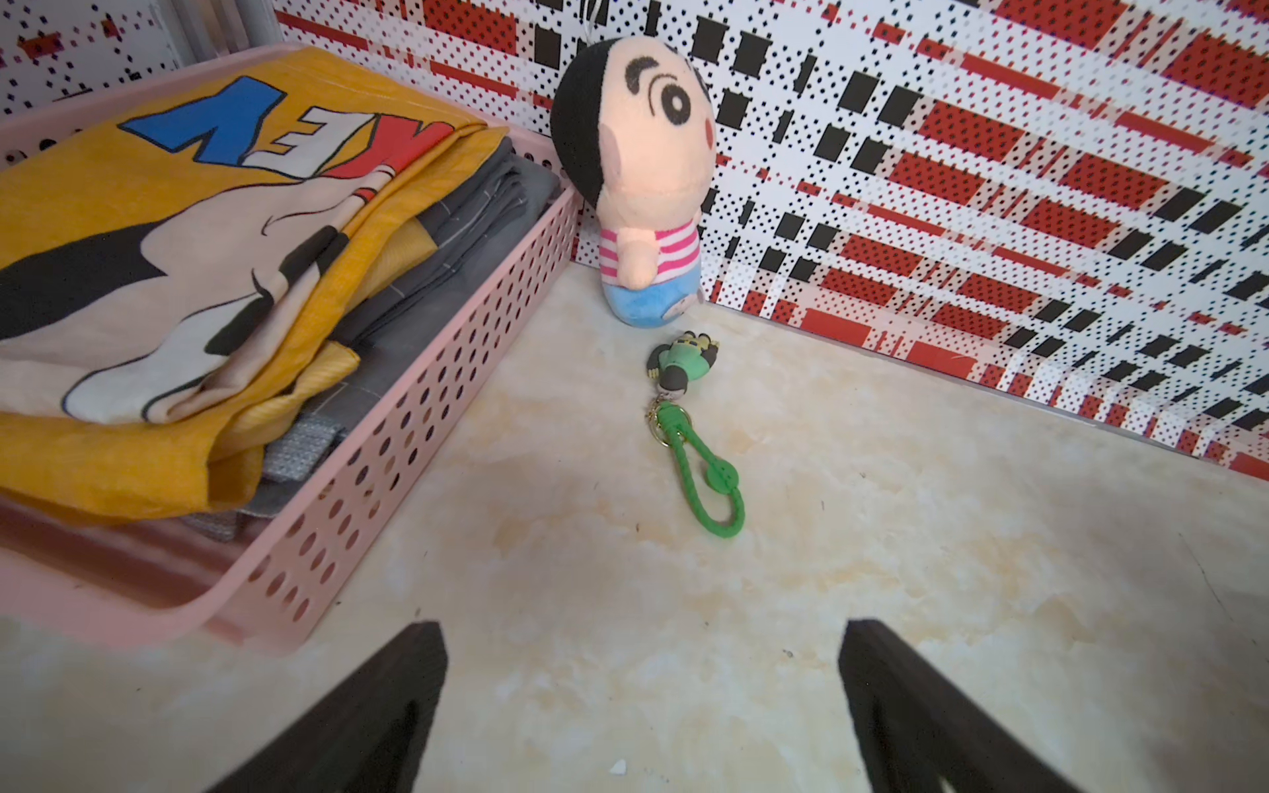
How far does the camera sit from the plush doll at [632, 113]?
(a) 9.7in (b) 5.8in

a

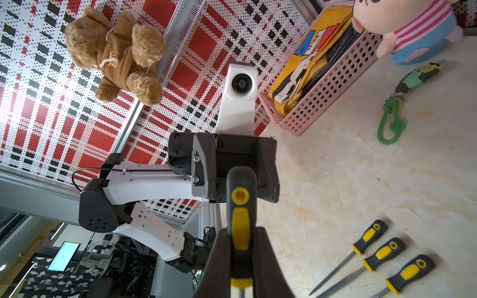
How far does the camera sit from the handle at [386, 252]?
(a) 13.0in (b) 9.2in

b

